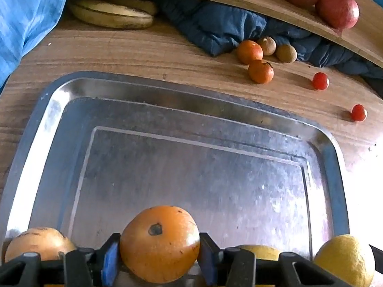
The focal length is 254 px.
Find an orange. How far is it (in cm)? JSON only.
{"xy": [159, 244], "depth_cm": 12.7}
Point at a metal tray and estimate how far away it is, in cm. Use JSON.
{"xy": [26, 159], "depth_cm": 17.6}
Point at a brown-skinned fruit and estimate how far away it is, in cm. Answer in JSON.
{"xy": [37, 245], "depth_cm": 12.6}
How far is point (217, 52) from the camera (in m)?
0.268
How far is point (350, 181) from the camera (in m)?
0.232
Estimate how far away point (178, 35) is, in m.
0.281
